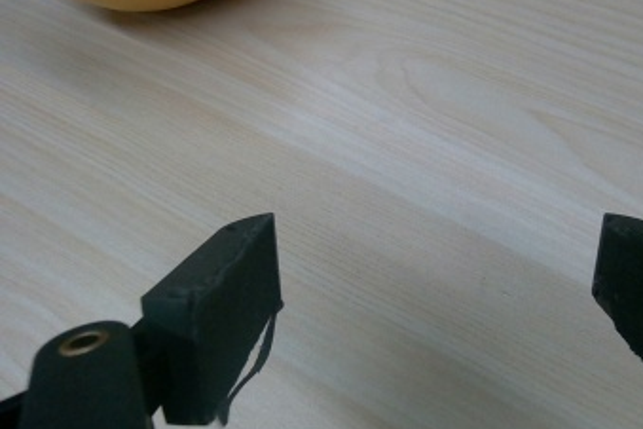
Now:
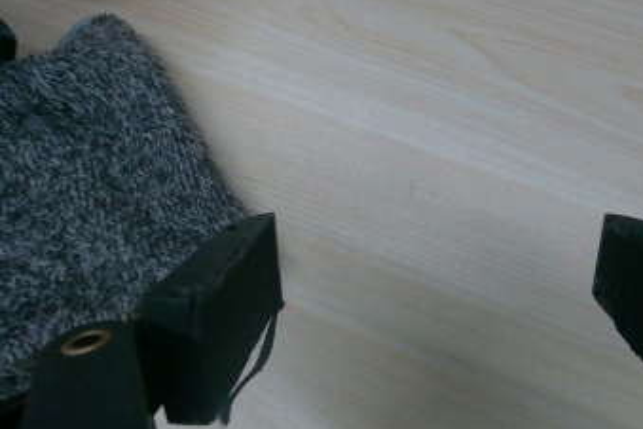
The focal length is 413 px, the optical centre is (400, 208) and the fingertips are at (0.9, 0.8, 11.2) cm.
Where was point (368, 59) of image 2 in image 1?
[444, 136]
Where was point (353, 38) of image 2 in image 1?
[429, 112]
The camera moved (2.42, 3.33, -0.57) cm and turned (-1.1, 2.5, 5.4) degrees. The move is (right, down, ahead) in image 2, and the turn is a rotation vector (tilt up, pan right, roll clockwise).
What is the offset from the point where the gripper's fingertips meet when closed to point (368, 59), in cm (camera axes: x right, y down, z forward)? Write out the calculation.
In image 1: (444, 136)
Lens distortion: small
Without the rotation = (444, 136) rotated by (1.1, -2.5, -5.4) degrees = (419, 125)
Disparity in y = 125 - 59 = 66 px
Pixels from centre = 125 - 208 = -83 px
Depth = (focal length · move down - pixels from centre · move ahead) / disparity = (413 · 3.33 - (-83) · (-0.57)) / 66 = (1375.29 - 47.31) / 66 = 1327.98 / 66 = 20.1 cm
Right of the camera = (x - centre x) · depth / focal length = (368 - 400) · 20.1 / 413 = -1.6 cm
Down from the camera = (y - centre y) · depth / focal length = (59 - 208) · 20.1 / 413 = -7.3 cm
Offset = (right, down, depth) - fingertips = (-1.6, -7.3, 20.1) - (0.9, 0.8, 11.2) = (-2.5, -8.1, 8.9) cm
Between the fingers? no
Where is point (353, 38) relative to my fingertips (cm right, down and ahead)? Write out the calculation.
In image 1: (429, 112)
Lens distortion: small
Without the rotation = (429, 112) rotated by (1.1, -2.5, -5.4) degrees = (401, 102)
Disparity in y = 102 - 38 = 64 px
Pixels from centre = 102 - 208 = -106 px
Depth = (focal length · move down - pixels from centre · move ahead) / disparity = (413 · 3.33 - (-106) · (-0.57)) / 64 = (1375.29 - 60.42) / 64 = 1314.87 / 64 = 20.5 cm
Right of the camera = (x - centre x) · depth / focal length = (353 - 400) · 20.5 / 413 = -2.3 cm
Down from the camera = (y - centre y) · depth / focal length = (38 - 208) · 20.5 / 413 = -8.4 cm
Offset = (right, down, depth) - fingertips = (-2.3, -8.4, 20.5) - (0.9, 0.8, 11.2) = (-3.2, -9.2, 9.3) cm
Between the fingers? no
